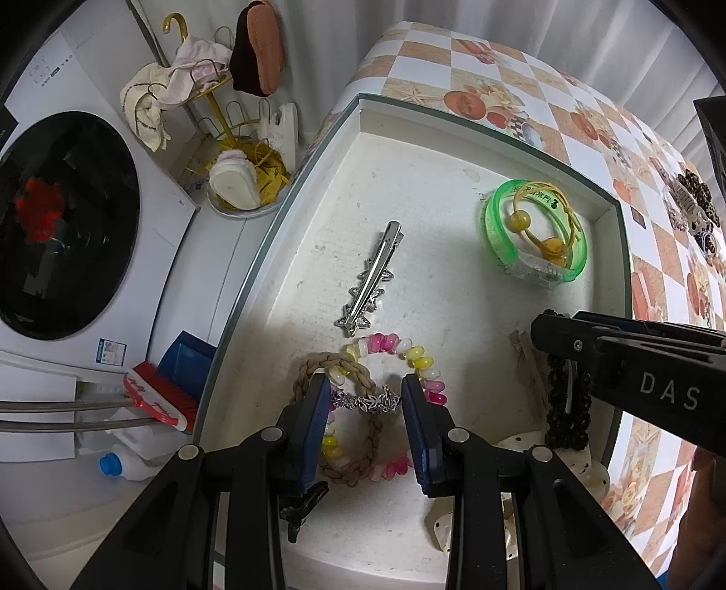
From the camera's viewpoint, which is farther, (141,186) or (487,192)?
(141,186)

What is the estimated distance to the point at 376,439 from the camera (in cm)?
13.0

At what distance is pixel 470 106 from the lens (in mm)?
201

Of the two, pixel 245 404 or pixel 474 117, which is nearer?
pixel 245 404

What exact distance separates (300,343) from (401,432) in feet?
0.229

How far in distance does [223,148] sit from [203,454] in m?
1.077

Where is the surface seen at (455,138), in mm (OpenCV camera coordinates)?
(63, -120, 163)

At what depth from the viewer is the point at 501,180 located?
0.566ft

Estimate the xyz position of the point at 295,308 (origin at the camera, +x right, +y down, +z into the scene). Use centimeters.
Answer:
(-3.9, -0.1, 14.9)

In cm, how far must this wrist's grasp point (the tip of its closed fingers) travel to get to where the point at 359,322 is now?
3.2

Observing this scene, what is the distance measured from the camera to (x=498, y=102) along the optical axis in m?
0.206

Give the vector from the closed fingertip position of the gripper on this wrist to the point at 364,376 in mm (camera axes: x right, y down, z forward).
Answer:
(-1, -2, 5)

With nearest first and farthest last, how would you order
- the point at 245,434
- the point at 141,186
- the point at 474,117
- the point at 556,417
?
the point at 556,417 < the point at 245,434 < the point at 474,117 < the point at 141,186

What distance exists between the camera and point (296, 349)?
143 millimetres

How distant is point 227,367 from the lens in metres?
0.118

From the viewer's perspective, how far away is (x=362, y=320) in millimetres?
145

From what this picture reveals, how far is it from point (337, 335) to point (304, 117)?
86.2 centimetres

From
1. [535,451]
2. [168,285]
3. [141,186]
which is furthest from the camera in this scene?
[168,285]

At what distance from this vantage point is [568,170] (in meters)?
0.144

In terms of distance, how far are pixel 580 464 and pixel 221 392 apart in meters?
0.174

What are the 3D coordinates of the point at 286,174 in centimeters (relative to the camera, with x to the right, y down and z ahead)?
(-26.5, -45.5, 83.4)

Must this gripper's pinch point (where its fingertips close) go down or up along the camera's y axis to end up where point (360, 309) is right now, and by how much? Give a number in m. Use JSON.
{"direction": "up", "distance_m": 0.035}

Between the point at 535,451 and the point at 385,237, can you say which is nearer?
the point at 535,451

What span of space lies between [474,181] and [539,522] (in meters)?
0.193

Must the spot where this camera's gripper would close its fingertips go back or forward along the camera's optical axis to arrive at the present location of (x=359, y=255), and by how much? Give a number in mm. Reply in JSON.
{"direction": "forward", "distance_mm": 26}

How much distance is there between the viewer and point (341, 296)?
15.0cm

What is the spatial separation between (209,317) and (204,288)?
0.093m
